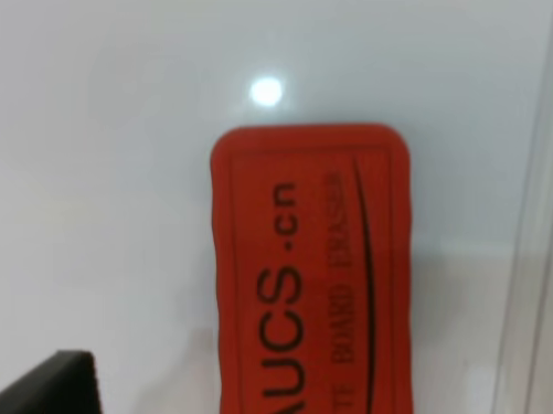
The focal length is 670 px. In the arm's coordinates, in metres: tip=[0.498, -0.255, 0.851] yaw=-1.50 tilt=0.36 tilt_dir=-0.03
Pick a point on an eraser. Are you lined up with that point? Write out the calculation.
Eraser: at (311, 205)
Where the gripper would land: (318, 296)
Error right in the image ≈ -0.002 m
Error up in the image ≈ 0.028 m
Image right, in the arm's axes = (cos(yaw), sin(yaw)) = (cos(-1.50), sin(-1.50)) = (0.071, -0.997)
Image up, in the arm's axes = (-sin(yaw), cos(yaw)) = (0.997, 0.071)
Move = error right × image right + error up × image up = -0.002 × (0.071, -0.997) + 0.028 × (0.997, 0.071) = (0.028, 0.004) m
Goal = tip + move = (0.498, -0.255) + (0.028, 0.004) = (0.526, -0.251) m
Length of the move = √(0.028² + 0.004²) = 0.028 m
Lined up (within 0.02 m)? 0.028 ≥ 0.02, so no
